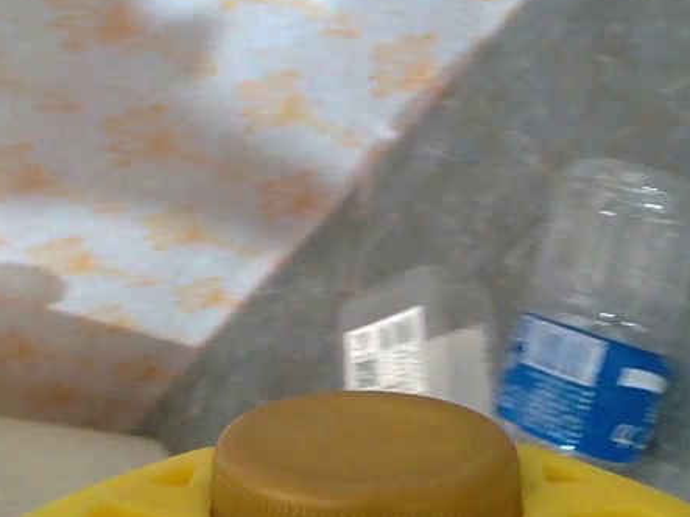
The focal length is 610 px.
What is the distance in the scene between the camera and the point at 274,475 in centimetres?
6.9

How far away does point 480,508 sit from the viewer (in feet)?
0.222

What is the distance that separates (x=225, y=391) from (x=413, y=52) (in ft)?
1.119

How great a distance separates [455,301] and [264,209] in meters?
0.229

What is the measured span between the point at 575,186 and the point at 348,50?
0.205 m

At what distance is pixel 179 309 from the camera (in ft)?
1.901

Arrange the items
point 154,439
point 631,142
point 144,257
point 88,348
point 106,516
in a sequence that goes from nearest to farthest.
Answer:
point 106,516
point 631,142
point 144,257
point 88,348
point 154,439

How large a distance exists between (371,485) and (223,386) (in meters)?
0.526

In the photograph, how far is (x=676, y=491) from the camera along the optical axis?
0.820 ft

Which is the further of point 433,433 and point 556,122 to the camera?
point 556,122

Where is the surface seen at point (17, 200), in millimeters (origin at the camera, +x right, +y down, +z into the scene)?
(-235, -42, 446)

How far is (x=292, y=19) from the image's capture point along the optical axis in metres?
0.378

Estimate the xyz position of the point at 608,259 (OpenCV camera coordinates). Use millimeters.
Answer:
(105, 0, 238)

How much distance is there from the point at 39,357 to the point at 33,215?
19.4 cm

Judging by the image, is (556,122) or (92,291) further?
(92,291)

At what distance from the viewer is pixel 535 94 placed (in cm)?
36.7

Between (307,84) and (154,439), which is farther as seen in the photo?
(154,439)

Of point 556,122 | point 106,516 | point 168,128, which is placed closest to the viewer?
point 106,516

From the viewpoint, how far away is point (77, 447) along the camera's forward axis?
1.847 feet

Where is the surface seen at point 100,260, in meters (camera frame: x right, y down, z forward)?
(-0.201, 0.002, 0.511)

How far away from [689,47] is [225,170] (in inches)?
12.38

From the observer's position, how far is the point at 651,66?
1.014ft

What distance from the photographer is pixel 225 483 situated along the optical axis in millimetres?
71
